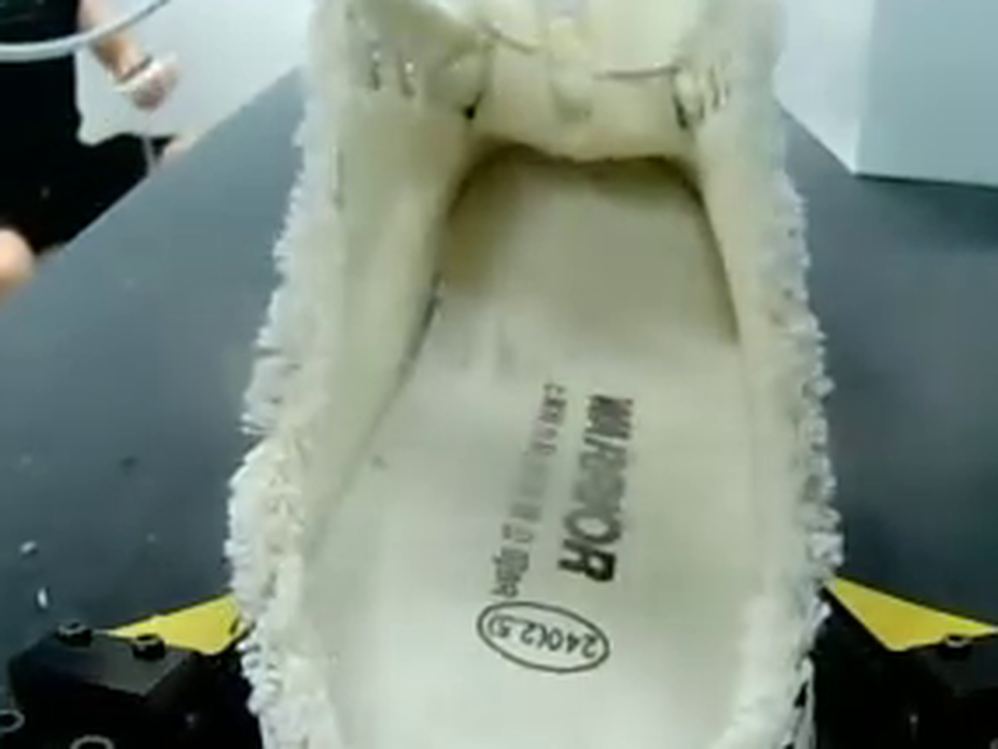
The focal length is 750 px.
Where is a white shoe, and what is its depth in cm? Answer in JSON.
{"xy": [537, 519], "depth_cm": 11.2}
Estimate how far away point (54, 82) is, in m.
1.004
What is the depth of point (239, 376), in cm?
19.2
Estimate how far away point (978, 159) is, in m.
0.335
